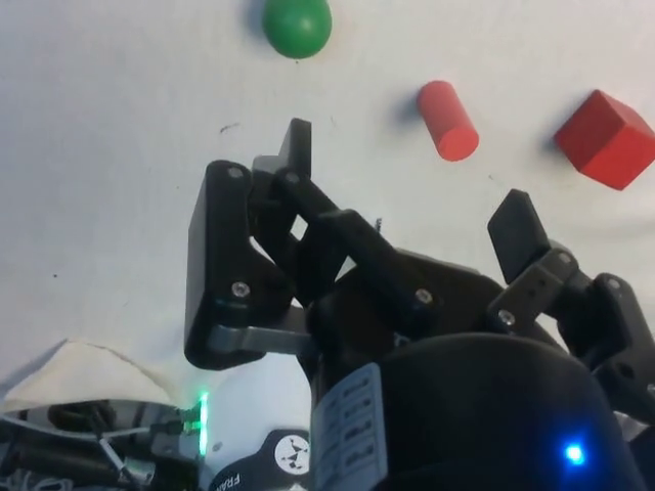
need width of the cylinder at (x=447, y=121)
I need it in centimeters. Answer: Roughly 2.7cm
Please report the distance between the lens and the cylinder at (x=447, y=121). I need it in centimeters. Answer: Roughly 42.4cm
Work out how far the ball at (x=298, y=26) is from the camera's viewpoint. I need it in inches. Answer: Roughly 14.6in
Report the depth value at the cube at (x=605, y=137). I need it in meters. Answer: Roughly 0.464m
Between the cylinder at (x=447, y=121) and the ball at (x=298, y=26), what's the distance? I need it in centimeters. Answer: Roughly 12.1cm
